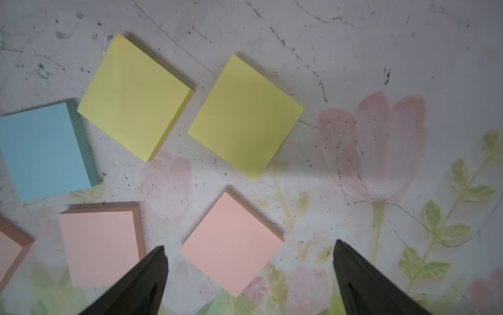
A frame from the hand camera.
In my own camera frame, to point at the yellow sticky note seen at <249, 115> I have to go up.
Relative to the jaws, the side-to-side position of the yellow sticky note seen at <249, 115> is 0.001 meters to the left.
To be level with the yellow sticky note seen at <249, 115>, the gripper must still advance 0.094 meters.
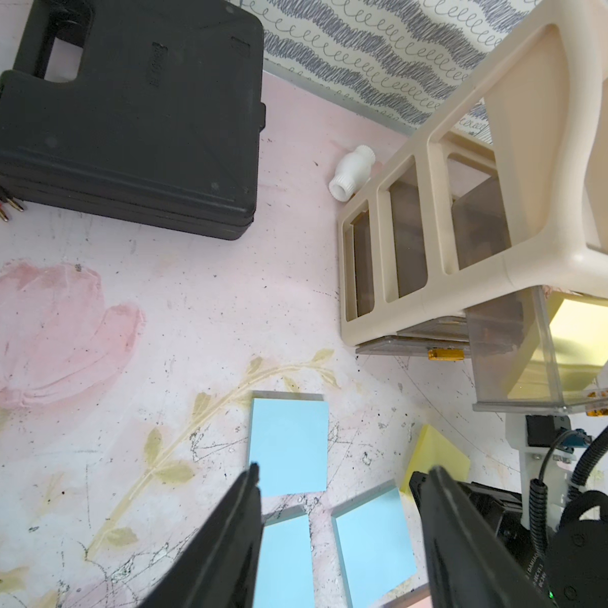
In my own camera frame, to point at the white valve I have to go up.
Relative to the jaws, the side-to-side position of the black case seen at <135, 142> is 0.163 meters to the left.
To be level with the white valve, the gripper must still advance 0.379 meters.
